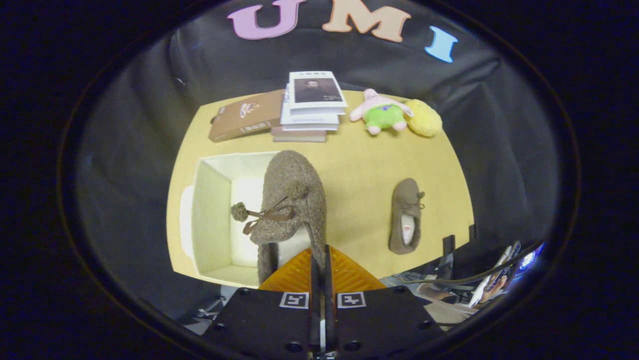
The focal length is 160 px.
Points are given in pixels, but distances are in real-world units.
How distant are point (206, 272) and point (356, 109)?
2.317ft

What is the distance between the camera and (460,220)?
435 millimetres

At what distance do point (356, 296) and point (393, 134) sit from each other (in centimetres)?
61.6

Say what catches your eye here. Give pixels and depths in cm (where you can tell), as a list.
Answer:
- table (359, 165): 48.8 cm
- held shoe (292, 200)
- open box (212, 210): 31.4 cm
- brown flat box (244, 116): 45.4 cm
- yellow plush toy (424, 119): 48.6 cm

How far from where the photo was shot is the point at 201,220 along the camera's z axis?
0.27m

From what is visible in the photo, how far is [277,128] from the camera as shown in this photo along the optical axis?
0.46 metres

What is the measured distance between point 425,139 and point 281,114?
22.12 inches

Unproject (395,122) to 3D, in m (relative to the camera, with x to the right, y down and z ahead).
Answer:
(0.234, -0.238, 0.459)

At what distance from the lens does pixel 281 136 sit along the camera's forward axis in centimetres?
47.2

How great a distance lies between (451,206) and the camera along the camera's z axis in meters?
0.45

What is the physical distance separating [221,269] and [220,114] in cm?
60.7

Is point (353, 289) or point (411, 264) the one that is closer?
point (353, 289)

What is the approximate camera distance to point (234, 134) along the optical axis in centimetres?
46.2

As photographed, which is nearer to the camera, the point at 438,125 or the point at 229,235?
the point at 229,235

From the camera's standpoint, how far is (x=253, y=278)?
0.861ft

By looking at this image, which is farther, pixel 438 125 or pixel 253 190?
pixel 438 125

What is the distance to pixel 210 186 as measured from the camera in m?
0.32

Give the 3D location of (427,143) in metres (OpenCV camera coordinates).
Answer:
(0.425, -0.203, 0.552)
